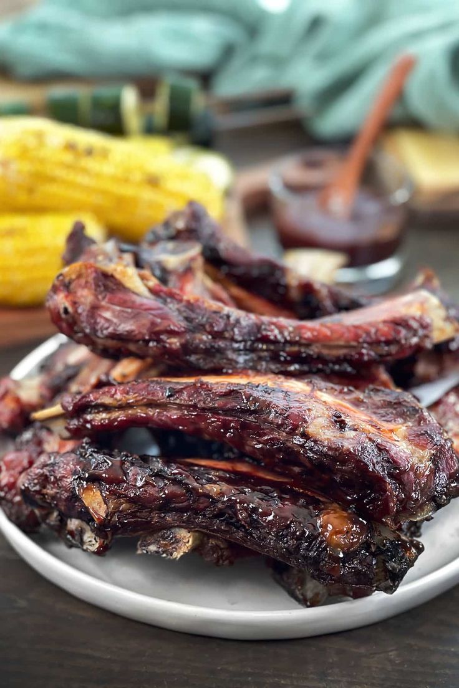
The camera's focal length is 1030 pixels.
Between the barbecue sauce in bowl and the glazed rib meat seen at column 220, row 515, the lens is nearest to the glazed rib meat.
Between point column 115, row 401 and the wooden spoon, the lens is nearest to point column 115, row 401.
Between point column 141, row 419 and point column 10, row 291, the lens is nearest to point column 141, row 419.
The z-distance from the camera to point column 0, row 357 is twenty-two inches.
